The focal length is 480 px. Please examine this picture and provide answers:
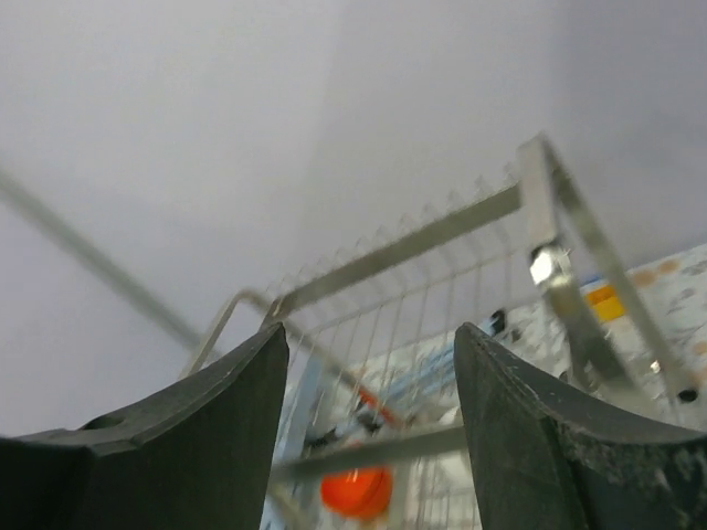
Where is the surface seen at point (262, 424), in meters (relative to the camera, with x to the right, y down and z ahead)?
(-0.022, 0.038, 0.114)

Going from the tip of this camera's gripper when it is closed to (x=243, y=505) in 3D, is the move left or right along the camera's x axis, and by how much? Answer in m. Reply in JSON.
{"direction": "left", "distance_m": 0.028}

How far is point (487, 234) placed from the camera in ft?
2.580

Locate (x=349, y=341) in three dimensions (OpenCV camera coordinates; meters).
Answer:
(-0.007, 0.166, 1.033)

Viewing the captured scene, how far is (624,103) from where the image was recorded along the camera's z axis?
60.4cm

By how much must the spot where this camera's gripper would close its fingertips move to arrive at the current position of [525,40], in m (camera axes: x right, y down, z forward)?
(0.208, -0.299, 0.436)

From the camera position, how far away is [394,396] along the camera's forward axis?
83.1 cm

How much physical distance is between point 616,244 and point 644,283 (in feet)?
0.237

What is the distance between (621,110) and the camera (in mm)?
611

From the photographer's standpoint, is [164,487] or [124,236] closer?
[164,487]

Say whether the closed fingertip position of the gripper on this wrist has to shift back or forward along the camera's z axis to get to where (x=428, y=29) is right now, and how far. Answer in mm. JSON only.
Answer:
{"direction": "forward", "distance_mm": 454}

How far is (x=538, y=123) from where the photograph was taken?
646 millimetres

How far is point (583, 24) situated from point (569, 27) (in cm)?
1.6

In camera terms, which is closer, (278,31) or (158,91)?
(278,31)

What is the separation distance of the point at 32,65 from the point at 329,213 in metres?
0.517

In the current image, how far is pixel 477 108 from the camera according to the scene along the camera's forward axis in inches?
25.66

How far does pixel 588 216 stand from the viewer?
428 mm

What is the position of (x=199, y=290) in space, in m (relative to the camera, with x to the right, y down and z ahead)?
(-0.324, 0.055, 1.019)

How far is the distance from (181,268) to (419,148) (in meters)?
0.557

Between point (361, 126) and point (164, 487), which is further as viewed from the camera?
point (361, 126)

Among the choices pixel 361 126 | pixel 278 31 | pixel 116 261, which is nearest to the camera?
pixel 278 31

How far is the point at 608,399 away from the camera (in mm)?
278

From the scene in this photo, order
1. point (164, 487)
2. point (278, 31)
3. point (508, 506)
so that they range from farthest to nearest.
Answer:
point (278, 31)
point (508, 506)
point (164, 487)

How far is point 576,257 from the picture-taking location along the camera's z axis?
779 mm

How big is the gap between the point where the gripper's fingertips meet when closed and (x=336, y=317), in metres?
0.846

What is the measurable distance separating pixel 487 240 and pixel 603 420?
29.67 inches

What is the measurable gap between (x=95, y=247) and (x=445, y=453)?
36.74 inches
